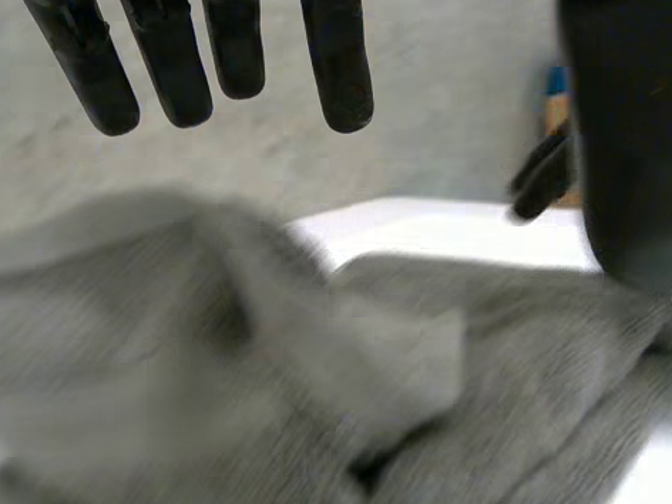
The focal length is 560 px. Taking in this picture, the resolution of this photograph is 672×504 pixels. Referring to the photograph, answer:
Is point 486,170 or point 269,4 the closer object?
point 269,4

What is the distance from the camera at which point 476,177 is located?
115.1cm

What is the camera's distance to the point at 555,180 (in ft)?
0.712

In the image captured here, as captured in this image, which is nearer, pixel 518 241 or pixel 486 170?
pixel 518 241

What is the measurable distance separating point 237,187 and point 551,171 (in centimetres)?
58.3

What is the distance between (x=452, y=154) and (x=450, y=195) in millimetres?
81

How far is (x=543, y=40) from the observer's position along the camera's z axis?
127.6 centimetres

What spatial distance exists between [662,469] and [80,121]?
0.604m

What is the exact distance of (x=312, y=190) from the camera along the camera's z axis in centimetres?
85.0

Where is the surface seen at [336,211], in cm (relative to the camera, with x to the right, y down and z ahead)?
(0.1, -6.3, 86.3)

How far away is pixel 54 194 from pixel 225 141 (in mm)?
225

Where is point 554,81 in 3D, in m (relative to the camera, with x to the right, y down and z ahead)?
(0.507, -0.396, 1.284)

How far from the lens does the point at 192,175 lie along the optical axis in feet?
2.320

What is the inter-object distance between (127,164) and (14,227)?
0.139 m

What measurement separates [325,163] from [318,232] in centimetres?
17.1

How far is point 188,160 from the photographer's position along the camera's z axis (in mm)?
699

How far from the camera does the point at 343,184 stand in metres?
0.893

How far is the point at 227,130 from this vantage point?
28.85 inches

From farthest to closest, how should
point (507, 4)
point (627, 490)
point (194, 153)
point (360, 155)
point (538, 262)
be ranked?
point (507, 4) > point (360, 155) > point (194, 153) > point (538, 262) > point (627, 490)

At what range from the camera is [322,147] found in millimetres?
852

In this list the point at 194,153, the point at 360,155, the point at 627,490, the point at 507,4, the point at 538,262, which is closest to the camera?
the point at 627,490

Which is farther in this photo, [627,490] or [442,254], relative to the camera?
[442,254]

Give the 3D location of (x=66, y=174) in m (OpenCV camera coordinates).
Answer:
(-0.294, -0.085, 0.601)
